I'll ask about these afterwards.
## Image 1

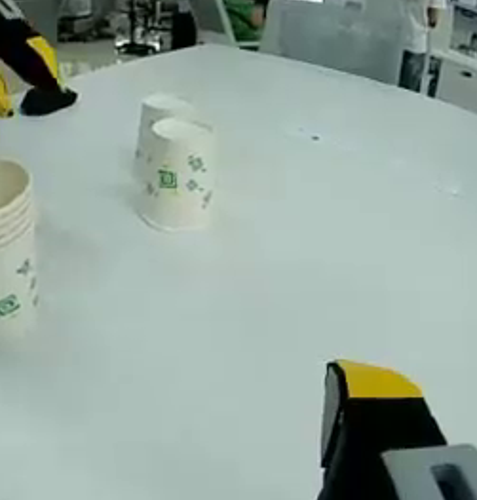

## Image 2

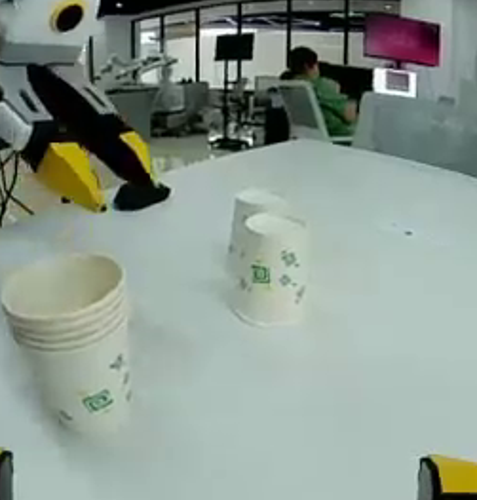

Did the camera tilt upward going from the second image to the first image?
no
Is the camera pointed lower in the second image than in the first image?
no
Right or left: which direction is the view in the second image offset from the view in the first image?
left
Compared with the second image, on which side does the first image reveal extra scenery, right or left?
right
